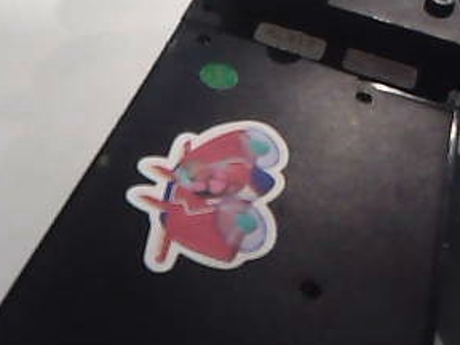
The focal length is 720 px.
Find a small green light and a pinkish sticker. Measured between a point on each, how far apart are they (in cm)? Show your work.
Small green light: at (216, 75), depth ≈ 19.6 cm
Pinkish sticker: at (219, 176), depth ≈ 17.1 cm
Gap across the image ≈ 2.6 cm
Depth gap = 19.6 - 17.1 = 2.5 cm
Total distance = √(gap across the image² + depth gap²) = √(2.6² + 2.5²) = 3.6 cm
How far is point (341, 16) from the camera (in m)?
0.206
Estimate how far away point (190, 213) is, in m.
0.161
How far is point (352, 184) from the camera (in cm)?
17.5
